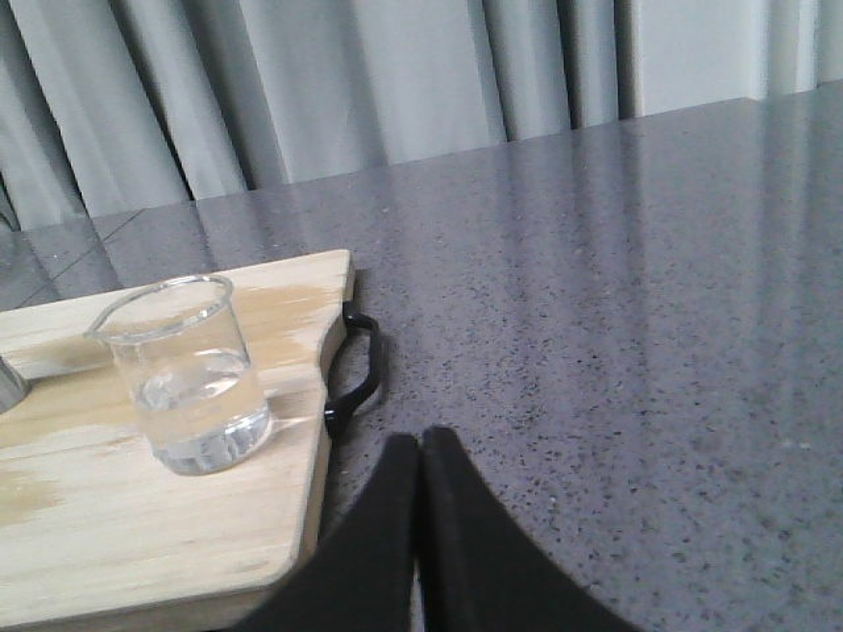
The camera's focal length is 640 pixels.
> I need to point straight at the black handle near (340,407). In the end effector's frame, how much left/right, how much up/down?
3.5 cm to the left / 6.5 cm down
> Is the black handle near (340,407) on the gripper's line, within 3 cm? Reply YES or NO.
NO
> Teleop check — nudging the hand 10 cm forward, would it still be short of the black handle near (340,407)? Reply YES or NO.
YES
